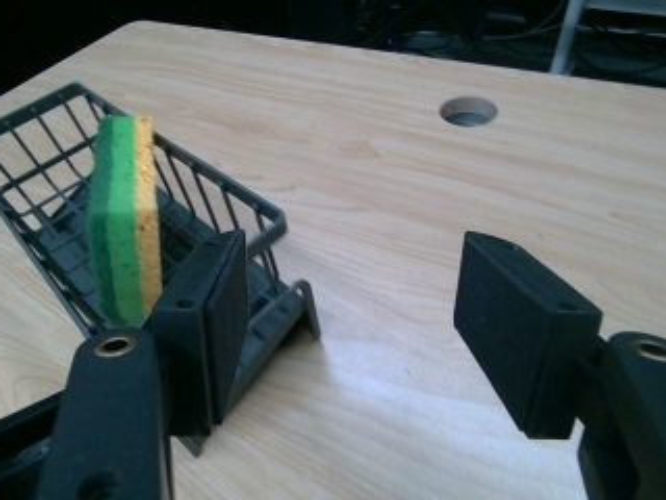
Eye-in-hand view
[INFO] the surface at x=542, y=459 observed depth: 214 millimetres
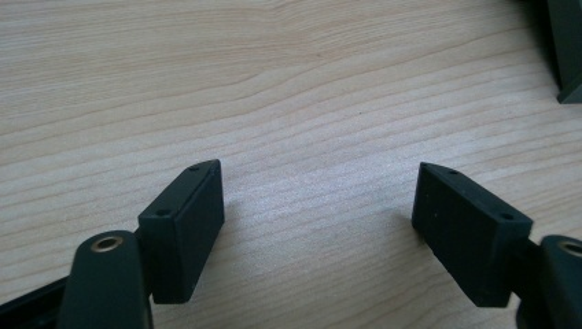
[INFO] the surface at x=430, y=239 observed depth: 87 millimetres
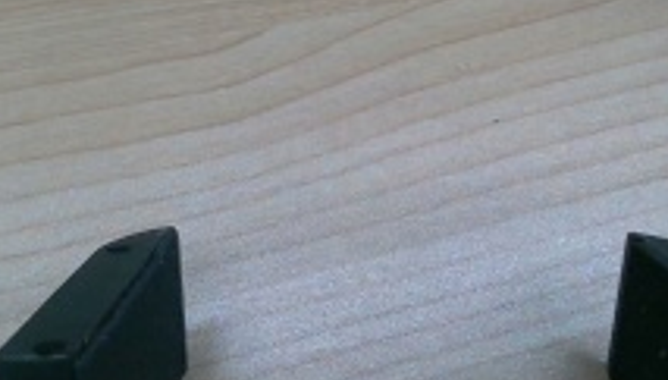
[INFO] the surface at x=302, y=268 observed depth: 119 millimetres
